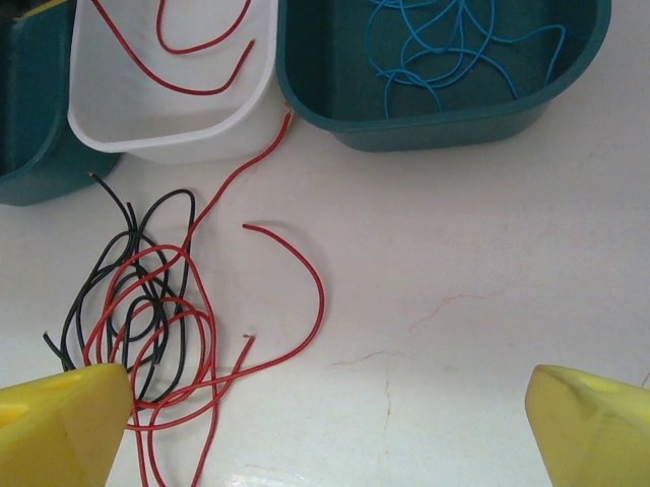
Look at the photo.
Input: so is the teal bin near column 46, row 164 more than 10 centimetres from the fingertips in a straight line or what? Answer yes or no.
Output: Yes.
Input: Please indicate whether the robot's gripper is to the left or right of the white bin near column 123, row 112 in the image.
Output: Right.
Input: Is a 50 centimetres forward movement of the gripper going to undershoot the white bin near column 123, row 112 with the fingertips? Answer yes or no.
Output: No.
